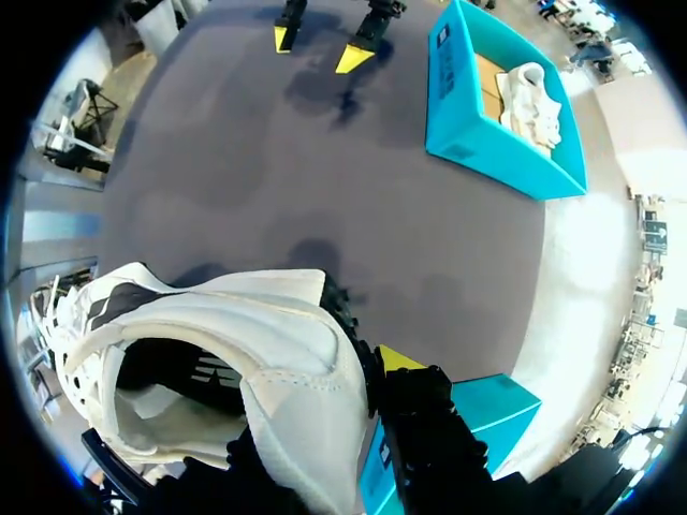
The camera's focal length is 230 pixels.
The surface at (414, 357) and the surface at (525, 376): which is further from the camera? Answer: The surface at (525, 376) is deeper.
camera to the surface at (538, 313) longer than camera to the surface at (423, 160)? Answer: yes
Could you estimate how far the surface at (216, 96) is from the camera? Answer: Somewhere near 25.0 centimeters.
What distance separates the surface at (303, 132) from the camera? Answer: Roughly 28.8 centimeters from the viewpoint.
